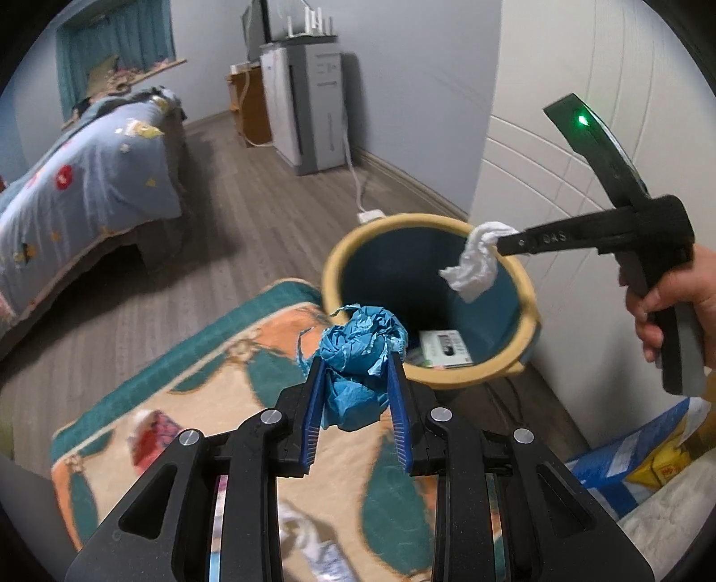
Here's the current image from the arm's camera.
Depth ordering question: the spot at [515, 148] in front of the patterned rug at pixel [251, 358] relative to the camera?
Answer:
nope
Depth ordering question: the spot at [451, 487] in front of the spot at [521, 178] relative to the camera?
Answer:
yep
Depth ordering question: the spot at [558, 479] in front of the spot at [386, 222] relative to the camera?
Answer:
yep
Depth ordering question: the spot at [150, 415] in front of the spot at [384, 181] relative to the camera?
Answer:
yep
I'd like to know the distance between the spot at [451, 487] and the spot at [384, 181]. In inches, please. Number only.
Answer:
43
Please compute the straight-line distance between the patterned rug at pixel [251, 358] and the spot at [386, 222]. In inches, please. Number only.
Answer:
10
